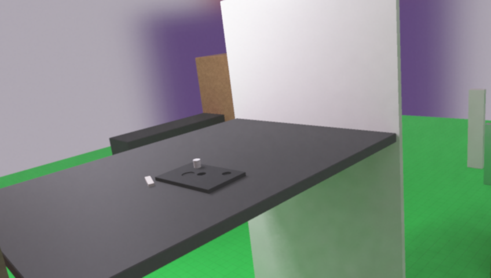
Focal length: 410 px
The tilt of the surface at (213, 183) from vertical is 89 degrees.
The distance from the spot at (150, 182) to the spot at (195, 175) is 121 millimetres.
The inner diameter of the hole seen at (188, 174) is 36 millimetres.
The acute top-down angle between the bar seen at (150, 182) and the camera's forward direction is 20 degrees.
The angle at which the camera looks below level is 14 degrees.
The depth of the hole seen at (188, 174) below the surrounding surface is 3 millimetres.
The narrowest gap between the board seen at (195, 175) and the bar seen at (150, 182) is 9 millimetres.
